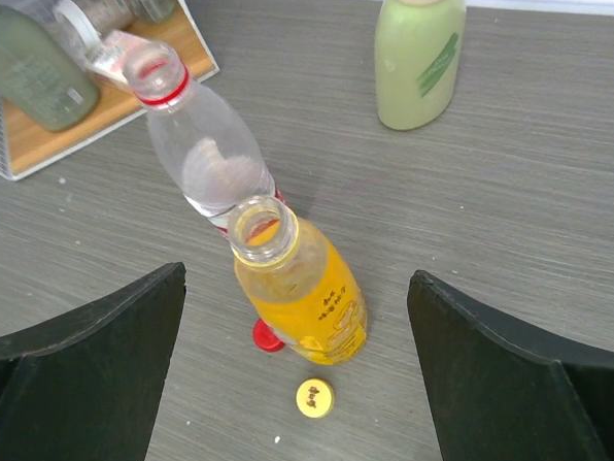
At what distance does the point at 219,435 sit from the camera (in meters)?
0.34

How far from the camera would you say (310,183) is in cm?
41.7

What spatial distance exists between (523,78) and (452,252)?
210 mm

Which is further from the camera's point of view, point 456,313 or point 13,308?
point 13,308

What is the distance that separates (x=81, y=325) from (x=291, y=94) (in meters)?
0.42

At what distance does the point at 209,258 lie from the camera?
15.94 inches

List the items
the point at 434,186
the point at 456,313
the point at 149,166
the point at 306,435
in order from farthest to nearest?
1. the point at 149,166
2. the point at 434,186
3. the point at 306,435
4. the point at 456,313

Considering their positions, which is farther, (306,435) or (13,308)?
(13,308)

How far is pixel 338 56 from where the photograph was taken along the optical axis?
0.48 meters

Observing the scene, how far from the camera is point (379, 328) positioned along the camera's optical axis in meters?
0.35

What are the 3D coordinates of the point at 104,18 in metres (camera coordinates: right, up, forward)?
(-0.268, 0.281, 0.523)

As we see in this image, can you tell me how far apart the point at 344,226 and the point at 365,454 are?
0.19 m

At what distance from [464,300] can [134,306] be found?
0.09 m

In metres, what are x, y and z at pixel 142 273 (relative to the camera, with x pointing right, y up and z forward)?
(-0.170, -0.045, 0.413)

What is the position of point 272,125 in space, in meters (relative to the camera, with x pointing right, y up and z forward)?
(-0.039, 0.120, 0.459)

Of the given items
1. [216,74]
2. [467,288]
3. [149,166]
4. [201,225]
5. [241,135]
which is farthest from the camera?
[216,74]

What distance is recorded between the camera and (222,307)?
0.38 meters

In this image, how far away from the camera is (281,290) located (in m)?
0.18

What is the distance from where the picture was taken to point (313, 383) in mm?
327

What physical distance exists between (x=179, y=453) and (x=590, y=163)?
444 millimetres

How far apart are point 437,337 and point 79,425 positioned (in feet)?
0.30

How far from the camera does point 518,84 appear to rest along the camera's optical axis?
1.372 feet

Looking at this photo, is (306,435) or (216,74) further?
(216,74)
